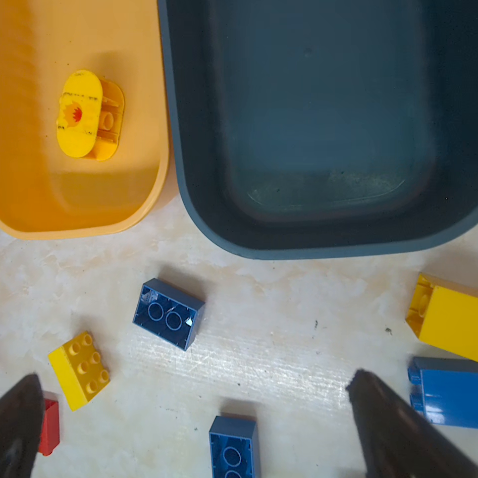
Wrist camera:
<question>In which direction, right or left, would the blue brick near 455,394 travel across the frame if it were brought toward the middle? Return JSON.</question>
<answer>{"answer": "left"}</answer>
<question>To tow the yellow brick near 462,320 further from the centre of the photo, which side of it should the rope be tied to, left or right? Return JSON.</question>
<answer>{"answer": "right"}</answer>
